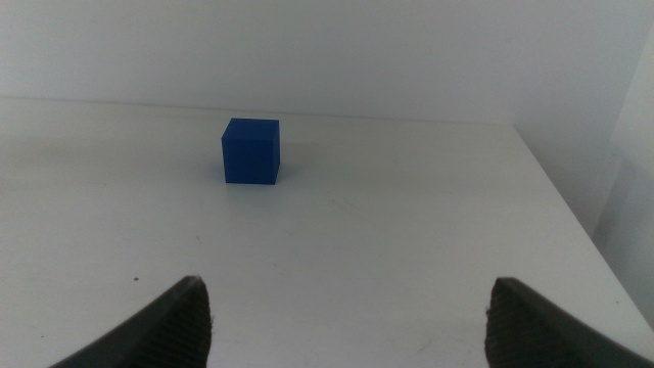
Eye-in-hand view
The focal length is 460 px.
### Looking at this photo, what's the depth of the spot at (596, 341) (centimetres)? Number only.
8.5

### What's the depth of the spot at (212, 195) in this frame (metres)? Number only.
0.452

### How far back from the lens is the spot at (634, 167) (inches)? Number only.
22.7

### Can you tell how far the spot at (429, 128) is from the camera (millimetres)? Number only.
620

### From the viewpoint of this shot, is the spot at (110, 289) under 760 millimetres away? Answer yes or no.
Yes.

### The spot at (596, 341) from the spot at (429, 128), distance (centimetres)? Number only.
55.4

